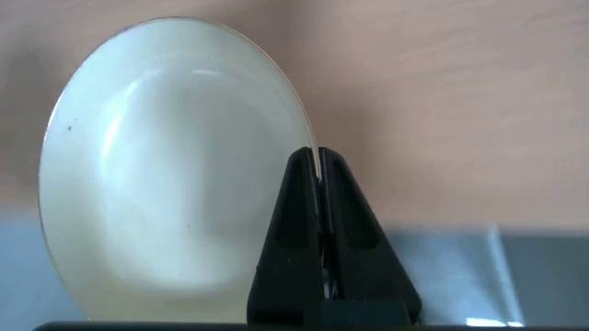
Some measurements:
camera depth of the spot at (98, 173) (cm):
16
shallower of the spot at (370, 177) and the spot at (141, 305):
spot at (141, 305)
the spot at (141, 305) → the spot at (145, 203) length (cm):
5
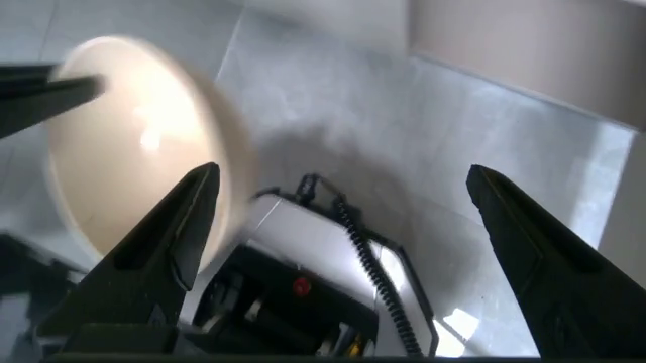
camera depth of the spot at (278, 40) (cm):
78
shallower of the spot at (426, 49) and the spot at (414, 154):
spot at (426, 49)
the spot at (593, 194) → the spot at (540, 189) length (cm):
9
